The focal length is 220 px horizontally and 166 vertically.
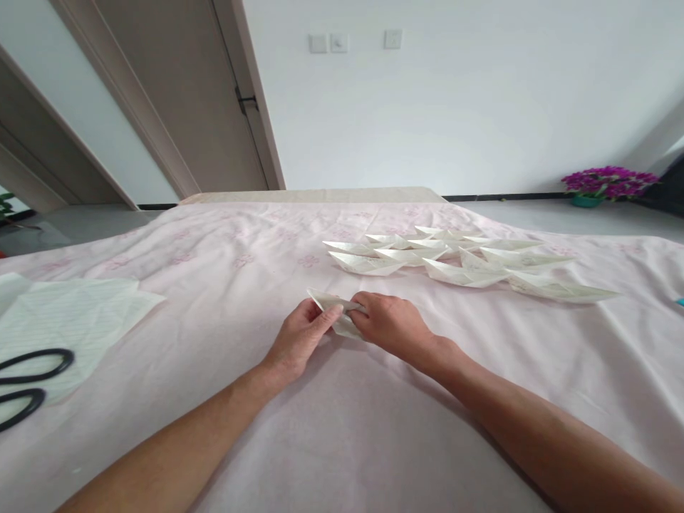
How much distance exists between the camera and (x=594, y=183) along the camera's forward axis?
1621mm

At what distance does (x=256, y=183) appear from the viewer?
1904mm

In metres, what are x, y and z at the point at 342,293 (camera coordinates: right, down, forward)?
(0.001, 0.088, 0.406)

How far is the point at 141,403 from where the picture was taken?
0.27 meters

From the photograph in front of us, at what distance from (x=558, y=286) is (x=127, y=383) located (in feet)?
2.15

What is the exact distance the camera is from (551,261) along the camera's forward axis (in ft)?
1.43

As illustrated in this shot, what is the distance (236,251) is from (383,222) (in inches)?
16.34

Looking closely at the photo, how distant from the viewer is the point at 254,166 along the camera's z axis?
179.9 centimetres

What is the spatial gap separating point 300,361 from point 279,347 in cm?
3.2

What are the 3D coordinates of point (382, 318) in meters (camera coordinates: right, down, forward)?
(0.048, 0.097, 0.268)

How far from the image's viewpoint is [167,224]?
649 millimetres

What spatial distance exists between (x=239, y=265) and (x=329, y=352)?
31.4cm

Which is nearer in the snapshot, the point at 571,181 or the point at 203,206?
the point at 203,206

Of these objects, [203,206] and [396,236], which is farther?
[203,206]

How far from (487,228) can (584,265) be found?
21.6cm

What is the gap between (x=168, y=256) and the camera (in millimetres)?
528

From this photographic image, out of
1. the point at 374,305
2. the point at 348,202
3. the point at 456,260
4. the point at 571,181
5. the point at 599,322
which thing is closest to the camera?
the point at 374,305

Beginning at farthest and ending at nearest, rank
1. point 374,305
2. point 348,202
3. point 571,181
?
point 571,181, point 348,202, point 374,305

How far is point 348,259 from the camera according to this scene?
45.3 centimetres

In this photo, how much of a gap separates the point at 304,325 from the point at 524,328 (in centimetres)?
33.5

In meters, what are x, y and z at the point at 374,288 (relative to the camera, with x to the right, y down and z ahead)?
(0.061, 0.079, 0.424)

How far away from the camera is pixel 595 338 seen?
330 millimetres

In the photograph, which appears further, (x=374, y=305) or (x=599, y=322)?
(x=599, y=322)
